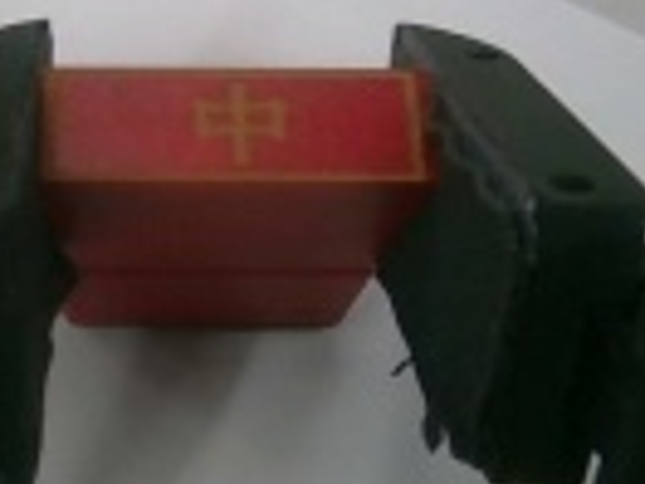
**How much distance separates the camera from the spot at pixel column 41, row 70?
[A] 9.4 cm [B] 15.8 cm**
A

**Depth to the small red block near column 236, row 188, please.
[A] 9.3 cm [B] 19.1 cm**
A

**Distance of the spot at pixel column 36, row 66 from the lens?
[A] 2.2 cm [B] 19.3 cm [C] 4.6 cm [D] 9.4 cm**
D

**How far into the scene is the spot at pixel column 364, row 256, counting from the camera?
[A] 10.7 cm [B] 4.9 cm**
A

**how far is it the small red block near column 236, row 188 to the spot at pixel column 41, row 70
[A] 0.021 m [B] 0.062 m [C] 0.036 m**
A

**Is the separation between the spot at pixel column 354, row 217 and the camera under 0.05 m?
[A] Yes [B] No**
B

